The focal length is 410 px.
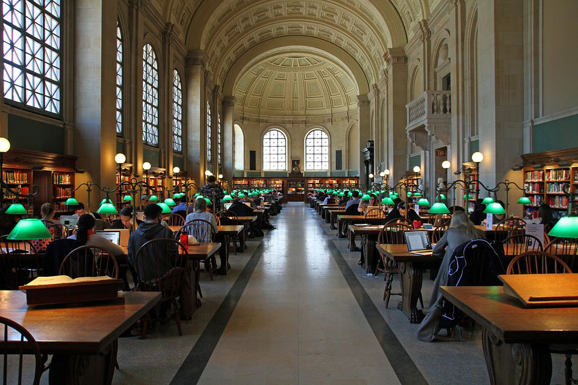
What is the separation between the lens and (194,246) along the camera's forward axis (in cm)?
537

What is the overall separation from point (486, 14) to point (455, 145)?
422 cm

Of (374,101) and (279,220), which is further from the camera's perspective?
(374,101)

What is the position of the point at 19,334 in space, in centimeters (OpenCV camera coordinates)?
(-141, 74, 215)

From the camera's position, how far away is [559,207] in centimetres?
905

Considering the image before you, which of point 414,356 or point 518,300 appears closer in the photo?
point 518,300

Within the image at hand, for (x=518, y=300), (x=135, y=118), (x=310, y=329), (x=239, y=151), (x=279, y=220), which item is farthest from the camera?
(x=239, y=151)

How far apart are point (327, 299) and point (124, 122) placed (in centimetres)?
1112

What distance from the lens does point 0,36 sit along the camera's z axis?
8.15 m

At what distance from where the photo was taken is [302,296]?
5.82 m

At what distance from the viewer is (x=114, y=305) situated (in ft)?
8.71

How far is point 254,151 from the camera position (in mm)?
38625

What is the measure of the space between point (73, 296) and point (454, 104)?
540 inches

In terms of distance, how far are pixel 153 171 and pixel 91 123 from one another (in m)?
5.51

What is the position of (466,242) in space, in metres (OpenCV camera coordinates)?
(1.69, 0.47, 3.93)

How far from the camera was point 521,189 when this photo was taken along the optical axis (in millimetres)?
10133

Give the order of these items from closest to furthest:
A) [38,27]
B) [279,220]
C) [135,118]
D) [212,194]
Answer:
[38,27] < [212,194] < [135,118] < [279,220]

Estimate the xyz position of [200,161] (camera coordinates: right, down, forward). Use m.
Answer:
(-4.77, -1.68, 22.23)

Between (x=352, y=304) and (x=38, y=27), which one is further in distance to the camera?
(x=38, y=27)

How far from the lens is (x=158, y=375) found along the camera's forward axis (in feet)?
10.9

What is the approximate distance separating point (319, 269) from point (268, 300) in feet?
7.36

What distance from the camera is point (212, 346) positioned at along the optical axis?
3.97 metres

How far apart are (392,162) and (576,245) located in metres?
17.4
